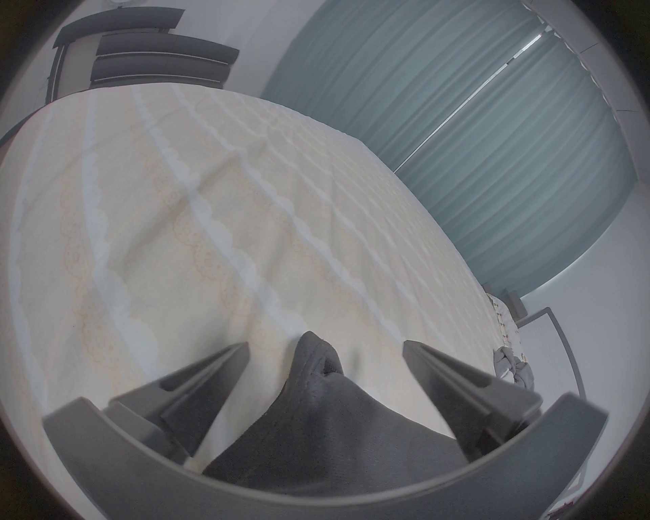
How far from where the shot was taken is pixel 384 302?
18.7 cm

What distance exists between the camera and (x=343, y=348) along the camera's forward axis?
0.125 meters

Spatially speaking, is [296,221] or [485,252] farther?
[485,252]

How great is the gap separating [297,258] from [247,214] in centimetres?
5.8

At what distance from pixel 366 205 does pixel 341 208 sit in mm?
92

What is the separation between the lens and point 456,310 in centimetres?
33.5

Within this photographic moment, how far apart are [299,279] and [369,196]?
0.968 feet

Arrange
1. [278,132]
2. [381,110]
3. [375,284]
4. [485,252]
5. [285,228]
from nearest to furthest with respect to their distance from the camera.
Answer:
[285,228] → [375,284] → [278,132] → [381,110] → [485,252]

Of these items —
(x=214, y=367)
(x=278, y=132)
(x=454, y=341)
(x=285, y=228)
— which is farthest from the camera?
(x=278, y=132)

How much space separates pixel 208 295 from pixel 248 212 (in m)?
0.080

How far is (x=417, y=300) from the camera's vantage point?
237 millimetres

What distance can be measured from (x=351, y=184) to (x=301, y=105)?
167.7cm

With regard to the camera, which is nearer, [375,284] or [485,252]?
[375,284]

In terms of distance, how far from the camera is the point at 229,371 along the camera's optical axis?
7.0 centimetres

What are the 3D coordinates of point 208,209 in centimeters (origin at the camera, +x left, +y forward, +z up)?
(9.0, 11.8, 4.0)

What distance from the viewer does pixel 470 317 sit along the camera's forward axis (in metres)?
0.400

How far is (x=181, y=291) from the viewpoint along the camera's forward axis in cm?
8.2

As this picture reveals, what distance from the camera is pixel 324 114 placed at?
1296 millimetres

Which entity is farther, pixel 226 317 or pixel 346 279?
pixel 346 279

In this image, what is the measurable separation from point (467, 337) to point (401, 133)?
143.3cm

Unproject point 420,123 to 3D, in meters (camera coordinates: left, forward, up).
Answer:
(-0.719, 1.008, 1.032)

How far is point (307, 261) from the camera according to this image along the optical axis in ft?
0.503

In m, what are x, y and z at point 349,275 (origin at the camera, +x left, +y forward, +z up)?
(-0.025, 0.176, -0.015)
